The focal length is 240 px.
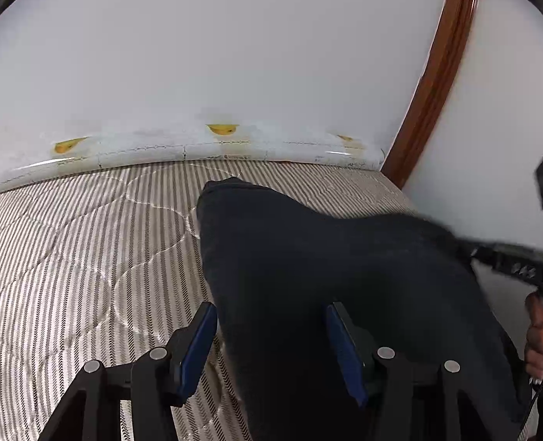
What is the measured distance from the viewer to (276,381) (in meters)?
0.096

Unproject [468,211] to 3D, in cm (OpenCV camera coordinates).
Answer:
(41.9, -3.1, 38.0)

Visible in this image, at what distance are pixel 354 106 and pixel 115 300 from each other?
504mm

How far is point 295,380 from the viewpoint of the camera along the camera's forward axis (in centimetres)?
9.6

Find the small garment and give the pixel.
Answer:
(314,271)

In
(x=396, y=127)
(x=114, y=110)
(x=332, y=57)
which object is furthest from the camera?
(x=396, y=127)

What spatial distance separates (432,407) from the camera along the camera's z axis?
46 millimetres

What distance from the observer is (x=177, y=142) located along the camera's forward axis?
312 mm

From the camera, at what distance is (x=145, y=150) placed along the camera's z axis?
0.291 metres

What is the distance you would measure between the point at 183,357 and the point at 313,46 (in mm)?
442

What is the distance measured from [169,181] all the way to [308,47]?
1.025 feet

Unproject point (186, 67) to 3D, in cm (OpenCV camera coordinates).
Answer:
(-12.4, -23.1, 28.5)

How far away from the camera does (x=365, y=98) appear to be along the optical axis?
16.72 inches

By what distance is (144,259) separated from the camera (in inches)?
7.56

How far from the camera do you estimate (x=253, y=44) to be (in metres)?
0.295

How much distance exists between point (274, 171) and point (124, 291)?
27.2cm

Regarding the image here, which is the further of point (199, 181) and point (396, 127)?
point (396, 127)

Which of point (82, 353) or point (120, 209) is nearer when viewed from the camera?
point (82, 353)
